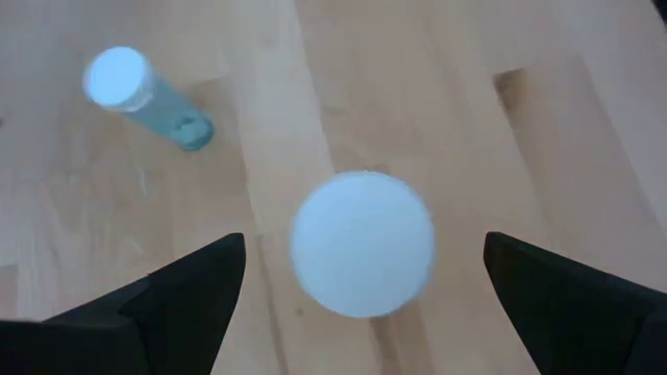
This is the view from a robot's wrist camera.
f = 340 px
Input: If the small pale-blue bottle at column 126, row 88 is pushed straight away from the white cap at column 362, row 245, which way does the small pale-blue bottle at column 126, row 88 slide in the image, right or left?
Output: left
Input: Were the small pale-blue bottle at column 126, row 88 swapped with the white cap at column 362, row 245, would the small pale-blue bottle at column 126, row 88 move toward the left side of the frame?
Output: no
